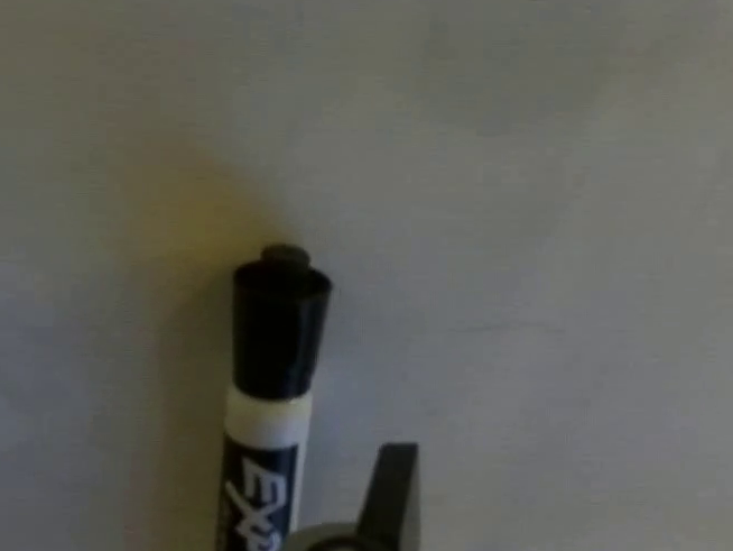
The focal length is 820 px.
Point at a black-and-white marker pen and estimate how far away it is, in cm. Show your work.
Pixel: (281, 287)
Endpoints: (226, 411), (309, 416)
Apparent span = sqrt((309 - 226)**2 + (416 - 411)**2) = 83 px
Real span ~ 1.7 cm
Distance from the camera = focal length * real span / apparent span = 820 * 1.7 / 83 = 16.8 cm
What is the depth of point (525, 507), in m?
0.21
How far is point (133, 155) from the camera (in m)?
0.15
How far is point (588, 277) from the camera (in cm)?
18.4
